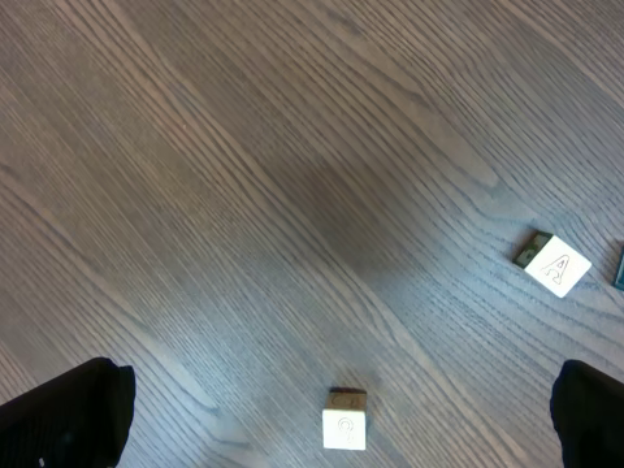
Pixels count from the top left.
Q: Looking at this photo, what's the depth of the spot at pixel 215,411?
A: Around 353 mm.
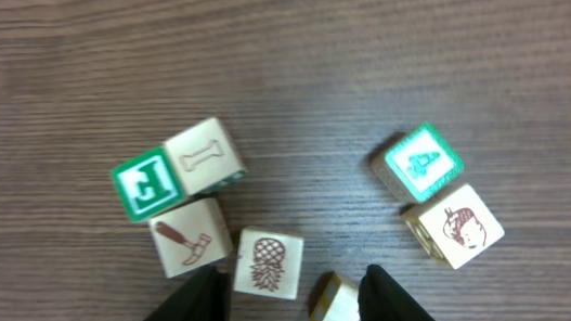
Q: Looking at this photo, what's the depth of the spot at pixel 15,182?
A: Around 206 mm.
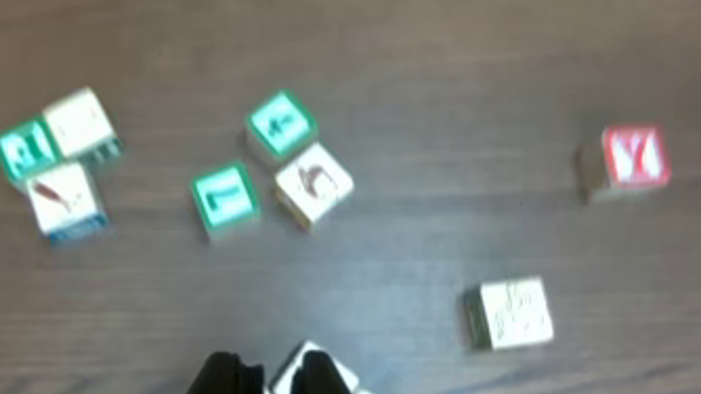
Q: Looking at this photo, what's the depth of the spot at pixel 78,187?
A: Around 342 mm.
